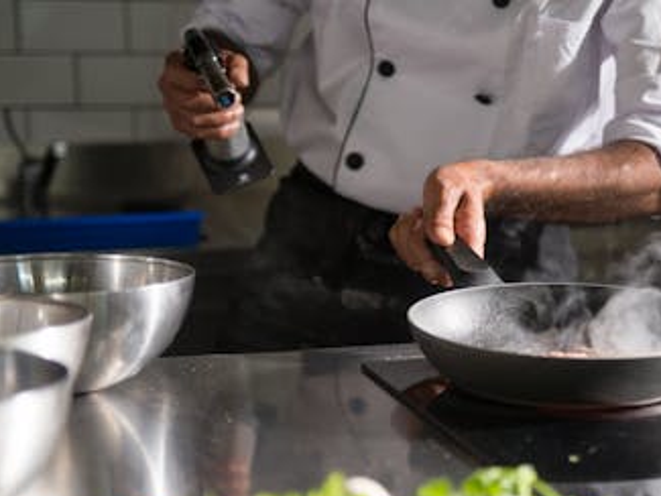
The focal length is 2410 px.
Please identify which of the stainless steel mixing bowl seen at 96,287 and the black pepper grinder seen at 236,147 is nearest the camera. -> The stainless steel mixing bowl is closest.
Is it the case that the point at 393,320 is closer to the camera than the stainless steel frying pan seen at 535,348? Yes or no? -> No
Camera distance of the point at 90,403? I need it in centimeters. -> Approximately 201.7 centimeters.
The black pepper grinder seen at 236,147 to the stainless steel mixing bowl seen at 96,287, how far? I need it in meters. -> approx 0.391 meters
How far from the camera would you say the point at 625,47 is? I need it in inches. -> About 96.3 inches from the camera.
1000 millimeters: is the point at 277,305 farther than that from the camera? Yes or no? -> Yes
